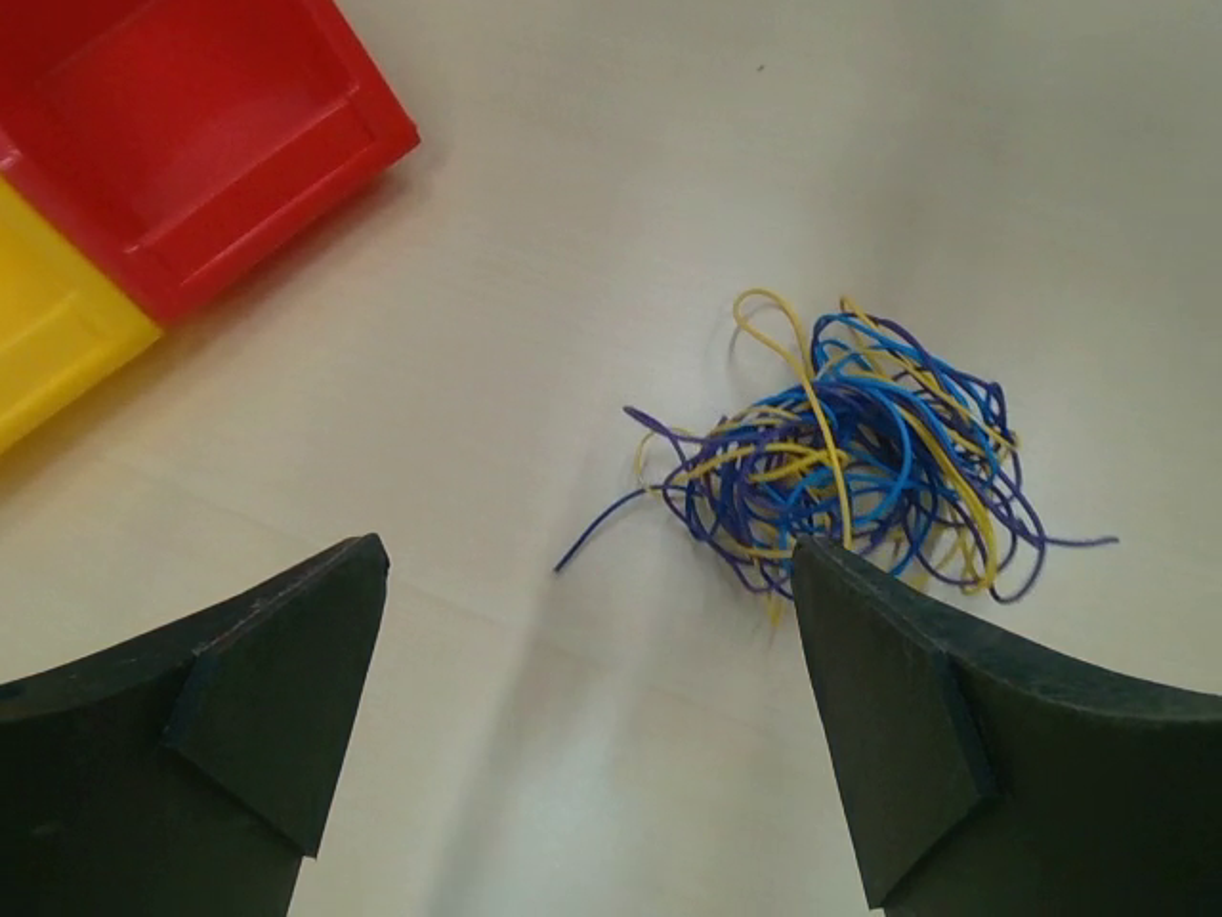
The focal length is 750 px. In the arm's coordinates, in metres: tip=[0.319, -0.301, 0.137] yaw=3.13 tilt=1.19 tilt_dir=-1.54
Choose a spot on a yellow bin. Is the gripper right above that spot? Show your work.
Yellow bin: pixel (69, 329)
Spot straight below the gripper: (640, 612)
Offset right in the image: about -0.193 m
Offset up in the image: about 0.095 m
Image right, in the arm's axes = (cos(yaw), sin(yaw)) = (cos(3.13), sin(3.13)) = (-1.000, 0.012)
Image up, in the arm's axes = (-sin(yaw), cos(yaw)) = (-0.012, -1.000)
Move = offset right * image right + offset up * image up = -0.193 * (-1.000, 0.012) + 0.095 * (-0.012, -1.000) = (0.192, -0.097) m
Target = tip + move = (0.319, -0.301) + (0.192, -0.097) = (0.511, -0.398) m
Distance to move = sqrt(0.192^2 + (-0.097)^2) = 0.215 m
Lined up (within 0.02 m)? 0.215 >= 0.02, so no
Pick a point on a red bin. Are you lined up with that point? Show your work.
Red bin: pixel (180, 132)
Spot straight below the gripper: (640, 612)
Offset right in the image: about -0.195 m
Offset up in the image: about 0.208 m
Image right, in the arm's axes = (cos(yaw), sin(yaw)) = (cos(3.13), sin(3.13)) = (-1.000, 0.012)
Image up, in the arm's axes = (-sin(yaw), cos(yaw)) = (-0.012, -1.000)
Move = offset right * image right + offset up * image up = -0.195 * (-1.000, 0.012) + 0.208 * (-0.012, -1.000) = (0.193, -0.210) m
Target = tip + move = (0.319, -0.301) + (0.193, -0.210) = (0.512, -0.511) m
Distance to move = sqrt(0.193^2 + (-0.210)^2) = 0.285 m
Lined up (within 0.02 m)? 0.285 >= 0.02, so no
